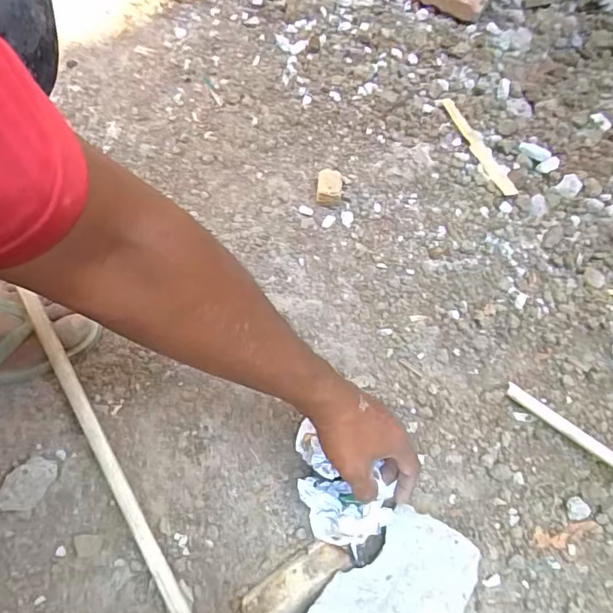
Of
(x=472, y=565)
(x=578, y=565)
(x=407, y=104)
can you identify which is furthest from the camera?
(x=407, y=104)

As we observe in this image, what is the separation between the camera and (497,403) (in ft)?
1.975

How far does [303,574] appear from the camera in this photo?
1.619 ft

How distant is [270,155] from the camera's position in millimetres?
775

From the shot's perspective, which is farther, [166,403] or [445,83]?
[445,83]

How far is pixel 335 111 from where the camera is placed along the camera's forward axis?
2.640 feet

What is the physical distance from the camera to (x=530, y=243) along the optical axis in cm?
70.6

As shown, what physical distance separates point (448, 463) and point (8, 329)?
1.680 ft

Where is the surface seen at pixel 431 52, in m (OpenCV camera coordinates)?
(0.219, -0.445, 0.866)

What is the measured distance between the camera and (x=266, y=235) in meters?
0.699

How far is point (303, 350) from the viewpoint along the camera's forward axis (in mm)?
406

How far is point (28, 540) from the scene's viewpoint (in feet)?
1.629

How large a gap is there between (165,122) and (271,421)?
0.512m

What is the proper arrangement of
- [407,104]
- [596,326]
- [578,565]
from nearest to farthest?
[578,565]
[596,326]
[407,104]

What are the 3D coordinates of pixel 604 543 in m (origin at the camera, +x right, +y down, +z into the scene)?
(0.330, 0.263, 0.548)

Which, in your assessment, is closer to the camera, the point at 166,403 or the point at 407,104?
the point at 166,403

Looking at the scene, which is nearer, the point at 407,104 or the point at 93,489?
the point at 93,489

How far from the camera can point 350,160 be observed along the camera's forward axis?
2.513ft

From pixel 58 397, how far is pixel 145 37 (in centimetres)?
68.5

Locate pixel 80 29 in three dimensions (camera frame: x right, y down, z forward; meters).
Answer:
(-0.420, -0.513, 0.916)

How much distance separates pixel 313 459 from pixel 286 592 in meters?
0.128

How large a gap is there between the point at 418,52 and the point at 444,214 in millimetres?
343

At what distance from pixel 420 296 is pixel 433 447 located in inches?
7.72
